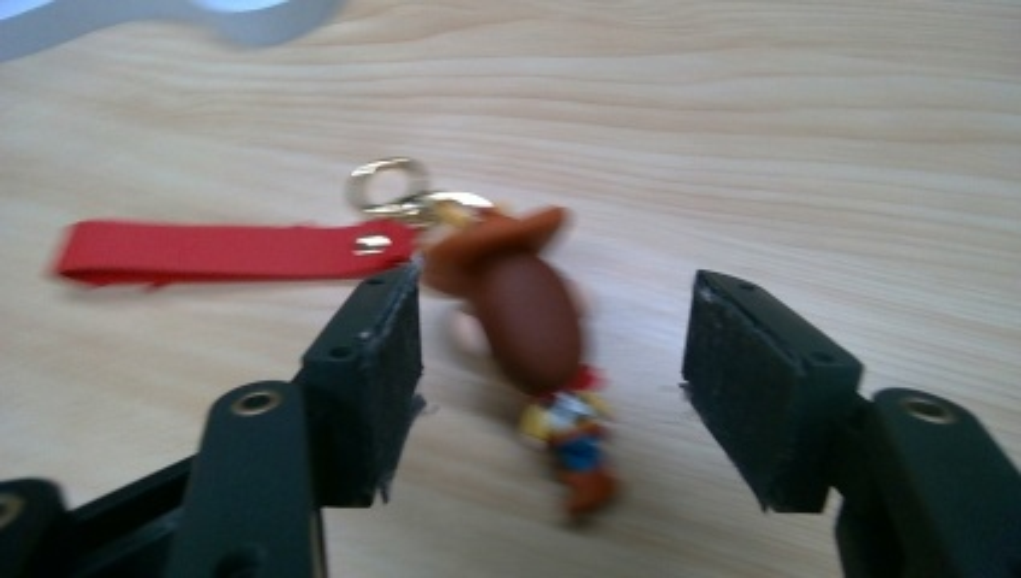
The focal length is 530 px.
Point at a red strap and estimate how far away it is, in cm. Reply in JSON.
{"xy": [119, 251], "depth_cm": 15.6}
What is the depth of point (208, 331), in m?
0.150
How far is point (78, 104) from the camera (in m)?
0.200
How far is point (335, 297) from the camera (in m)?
0.153
